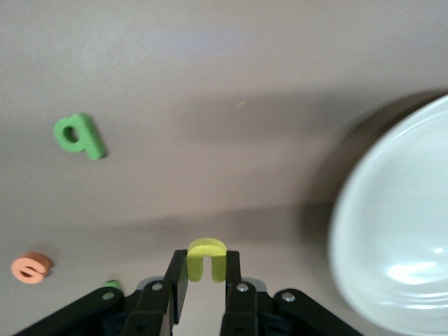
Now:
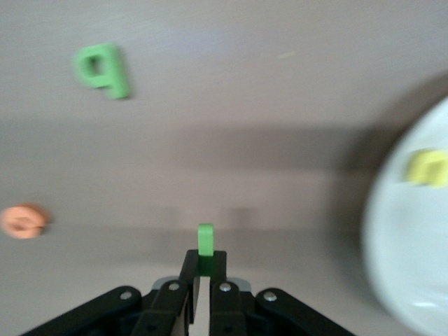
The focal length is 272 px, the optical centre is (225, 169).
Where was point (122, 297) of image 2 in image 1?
on the gripper
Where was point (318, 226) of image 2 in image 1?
[291, 245]
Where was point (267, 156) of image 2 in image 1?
[237, 191]
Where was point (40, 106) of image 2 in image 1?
[30, 170]
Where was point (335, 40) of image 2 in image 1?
[283, 85]
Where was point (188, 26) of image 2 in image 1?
[149, 89]
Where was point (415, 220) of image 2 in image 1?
[376, 232]
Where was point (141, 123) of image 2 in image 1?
[120, 175]
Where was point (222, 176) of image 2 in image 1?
[199, 212]
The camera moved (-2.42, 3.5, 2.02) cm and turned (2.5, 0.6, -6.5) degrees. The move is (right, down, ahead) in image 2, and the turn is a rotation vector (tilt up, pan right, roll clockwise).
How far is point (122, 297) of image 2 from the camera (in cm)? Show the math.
In image 1: it moves with the camera, so can't triangulate
Depth by eye ≈ 10.8 cm
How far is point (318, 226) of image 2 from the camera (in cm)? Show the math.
In image 1: (291, 245)
Lens distortion: small
Without the rotation = (291, 245) rotated by (-2.5, -0.6, 6.5) degrees = (279, 265)
Parallax in x = 279 - 318 = -39 px
Pixels from centre = 279 - 225 = 54 px
Depth = (focal length · move right - pixels from centre · move ahead) / parallax = (272 · (-2.42) - 54 · 2.02) / (-39) = (-658.24 - 109.08) / (-39) = -767.32 / (-39) = 19.7 cm
